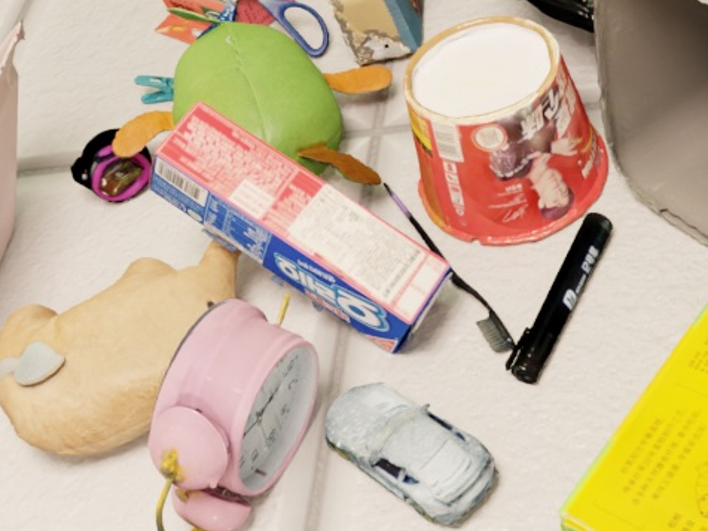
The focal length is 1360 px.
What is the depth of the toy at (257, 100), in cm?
106.3
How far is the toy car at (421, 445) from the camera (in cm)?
82.8
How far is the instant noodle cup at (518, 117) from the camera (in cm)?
95.0
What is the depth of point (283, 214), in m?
0.885
